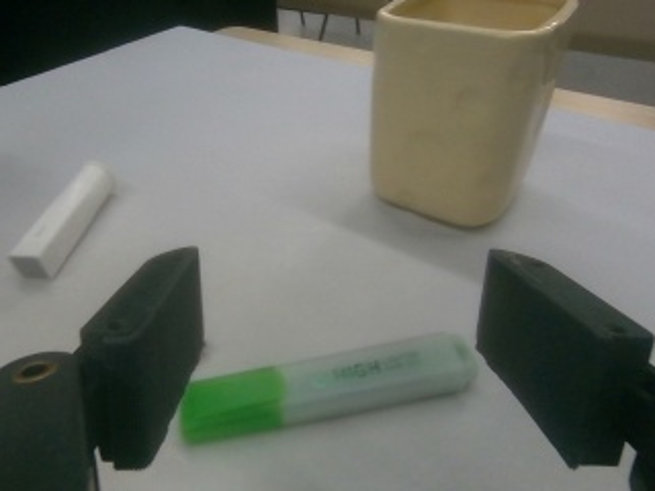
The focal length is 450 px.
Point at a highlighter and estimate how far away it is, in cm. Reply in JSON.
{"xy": [269, 397], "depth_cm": 17.1}
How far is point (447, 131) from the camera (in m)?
0.23
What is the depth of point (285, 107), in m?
0.41
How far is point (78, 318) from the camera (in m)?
0.23
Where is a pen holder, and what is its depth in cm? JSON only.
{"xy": [467, 54], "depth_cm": 20.1}
